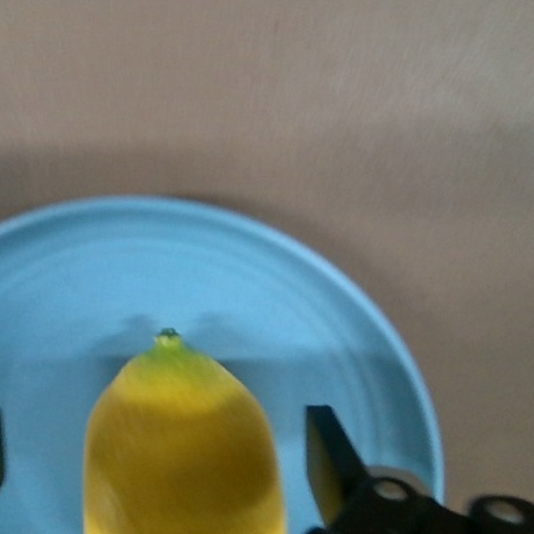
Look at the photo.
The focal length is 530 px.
<question>Please state the horizontal and vertical adjustment that aligns the gripper's axis with the blue plate at (x=23, y=303). Round it.</question>
<answer>left by 5 cm and up by 3 cm</answer>
<question>Along the line the hand is pointing, how far ahead of the fingertips does the blue plate at (x=23, y=303) lie? Round it.</question>
<answer>about 3 cm</answer>
<question>the lemon at (x=180, y=454) relative to the jaws, all three axes please
Round it.</question>
<answer>right by 1 cm, down by 0 cm and back by 2 cm</answer>
